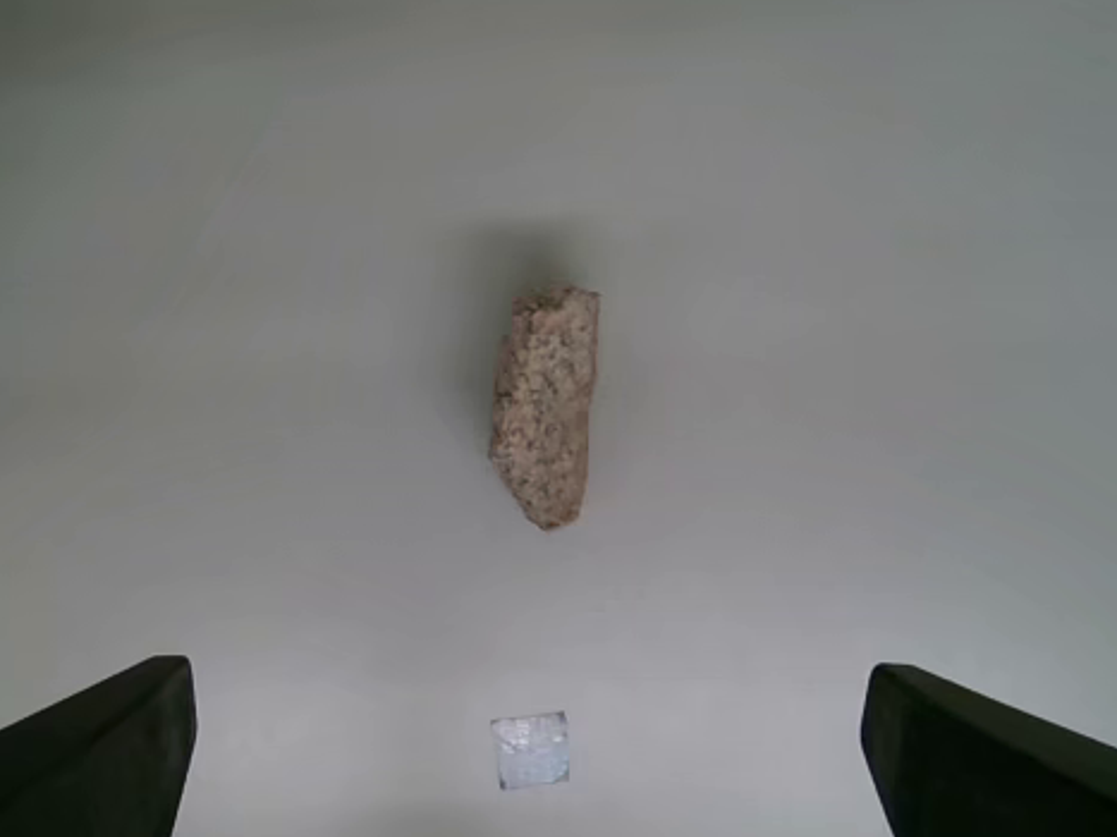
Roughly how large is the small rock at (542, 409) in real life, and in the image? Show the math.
Physical span ≈ 6.1 cm
Opposite edges: (534, 521), (552, 292)
Span in pixels = √((552 − 534)² + (521 − 292)²) = 230 px
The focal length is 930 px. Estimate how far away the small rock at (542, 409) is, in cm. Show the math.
Depth = focal length × physical span / span in pixels = 930 × 6.1 / 230 = 24.7 cm
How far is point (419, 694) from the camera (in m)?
0.295
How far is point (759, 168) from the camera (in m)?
0.257
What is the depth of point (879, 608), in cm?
29.2
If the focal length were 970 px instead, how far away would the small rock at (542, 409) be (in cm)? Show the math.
Depth = focal length × physical span / span in pixels = 970 × 6.1 / 230 = 25.7 cm
